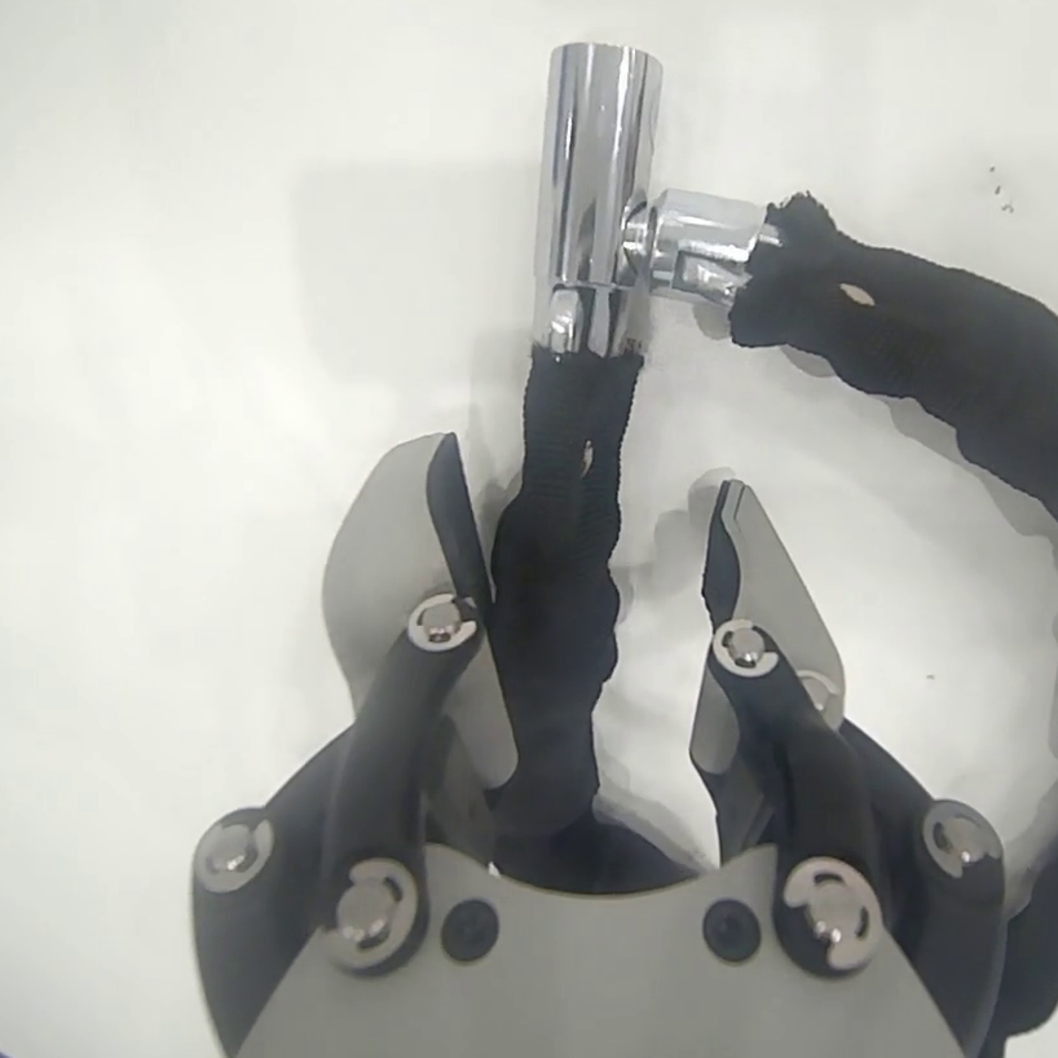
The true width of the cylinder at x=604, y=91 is 1.7 cm.
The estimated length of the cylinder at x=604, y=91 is 4.4 cm.
